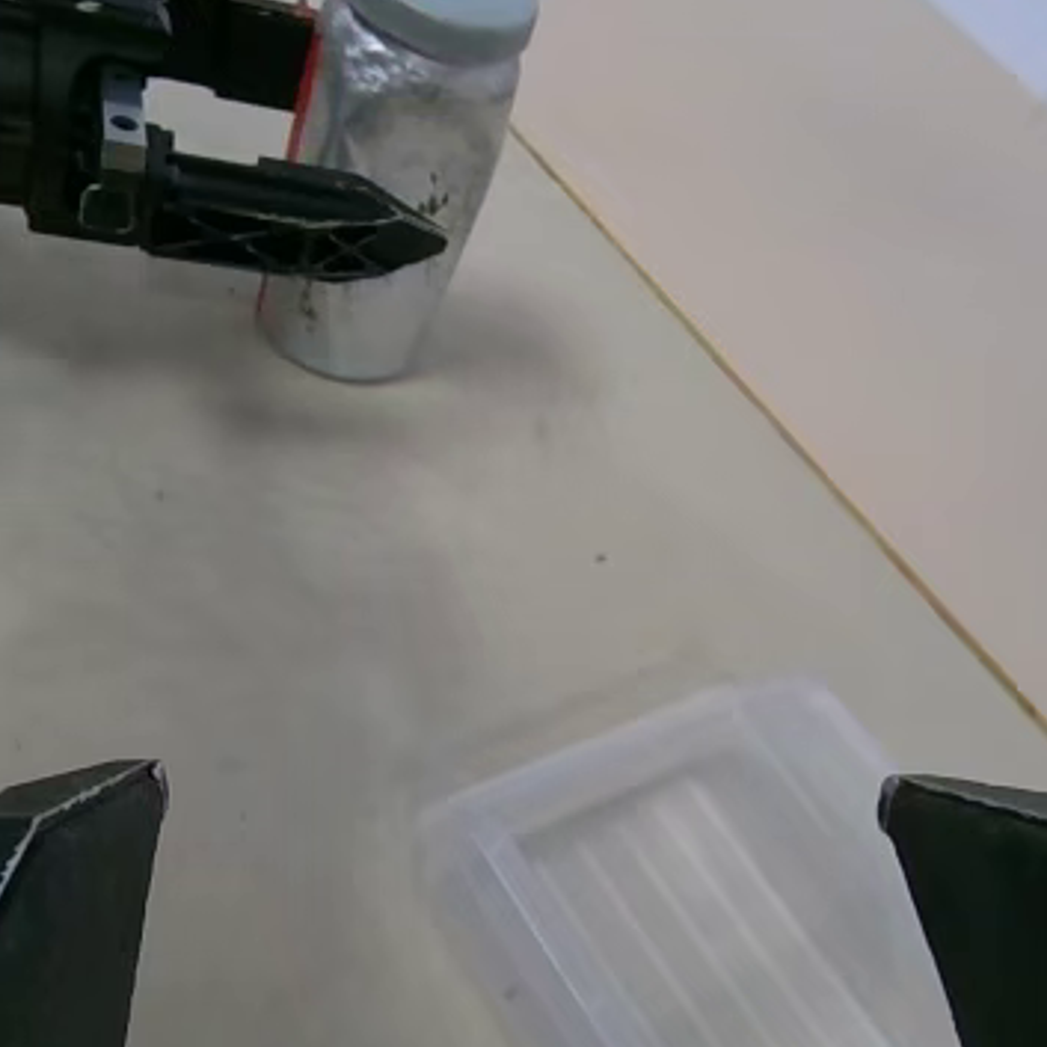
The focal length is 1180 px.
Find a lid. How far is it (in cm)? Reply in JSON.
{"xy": [484, 25], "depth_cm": 27.6}
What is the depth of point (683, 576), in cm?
33.8
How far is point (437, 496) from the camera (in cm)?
32.6
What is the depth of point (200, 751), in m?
0.26
